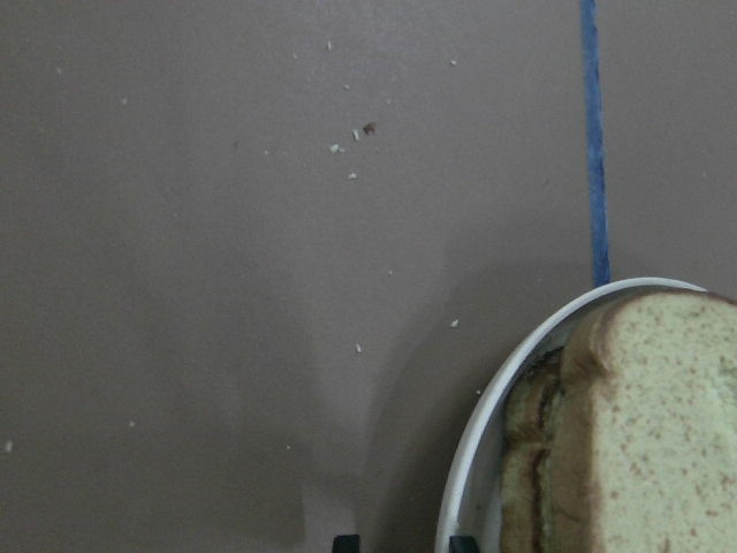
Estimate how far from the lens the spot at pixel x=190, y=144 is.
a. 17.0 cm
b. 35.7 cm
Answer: a.
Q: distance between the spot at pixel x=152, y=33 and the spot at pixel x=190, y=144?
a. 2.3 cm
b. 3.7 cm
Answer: b.
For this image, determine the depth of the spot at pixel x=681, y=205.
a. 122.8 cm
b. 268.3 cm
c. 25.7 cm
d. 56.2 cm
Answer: c.
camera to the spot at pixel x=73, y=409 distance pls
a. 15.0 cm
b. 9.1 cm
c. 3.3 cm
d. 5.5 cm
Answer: a.
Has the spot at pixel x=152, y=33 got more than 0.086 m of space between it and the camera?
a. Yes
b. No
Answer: a.
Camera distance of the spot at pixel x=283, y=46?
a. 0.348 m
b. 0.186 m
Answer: b.
